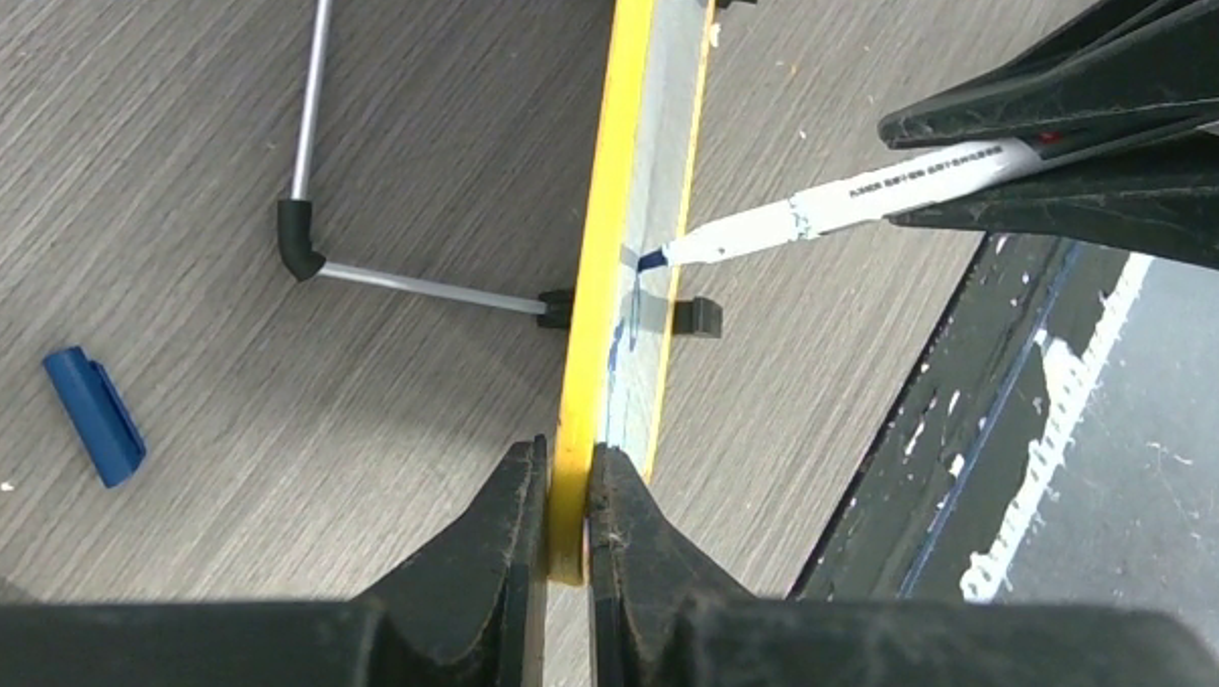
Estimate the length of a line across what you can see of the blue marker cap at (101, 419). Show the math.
Actual span: about 4.1 cm
Edge pixels: (64, 349), (130, 474)
Apparent span = sqrt((130 - 64)^2 + (474 - 349)^2) = 141 px
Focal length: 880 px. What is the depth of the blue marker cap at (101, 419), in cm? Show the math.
Depth = focal length * actual span / apparent span = 880 * 4.1 / 141 = 25.6 cm
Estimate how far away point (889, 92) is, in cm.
42.6
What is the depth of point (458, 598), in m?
0.083
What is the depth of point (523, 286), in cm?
33.1
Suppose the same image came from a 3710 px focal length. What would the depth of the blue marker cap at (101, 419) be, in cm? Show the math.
Depth = focal length * actual span / apparent span = 3710 * 4.1 / 141 = 107.9 cm
